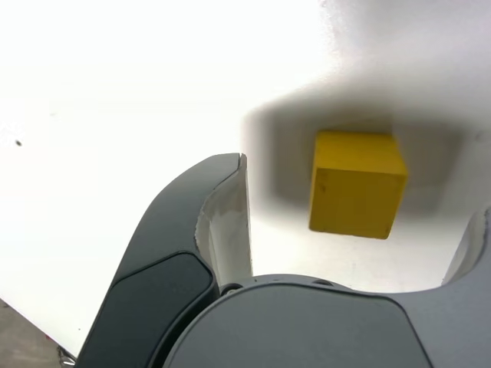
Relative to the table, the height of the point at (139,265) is 0.118 m.
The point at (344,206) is 0.042 m above the table.
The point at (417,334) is 0.127 m above the table.
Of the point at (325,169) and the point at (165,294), the point at (325,169) is lower.
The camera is 0.158 m above the table.
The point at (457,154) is 0.000 m above the table.
